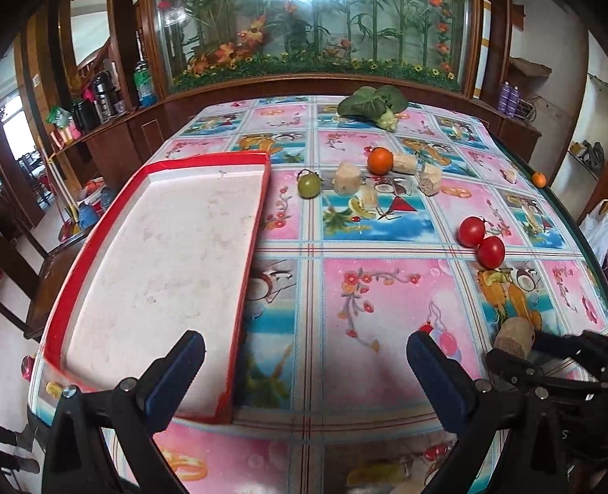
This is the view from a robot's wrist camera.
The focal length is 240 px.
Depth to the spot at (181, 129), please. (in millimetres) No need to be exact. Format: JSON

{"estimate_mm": 452}

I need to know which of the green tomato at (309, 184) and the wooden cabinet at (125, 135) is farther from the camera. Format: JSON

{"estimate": "wooden cabinet"}

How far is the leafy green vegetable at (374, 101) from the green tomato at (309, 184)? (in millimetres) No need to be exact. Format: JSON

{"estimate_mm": 282}

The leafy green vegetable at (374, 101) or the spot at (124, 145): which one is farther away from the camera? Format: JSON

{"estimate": "spot at (124, 145)"}

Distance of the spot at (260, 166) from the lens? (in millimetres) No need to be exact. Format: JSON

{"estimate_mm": 301}

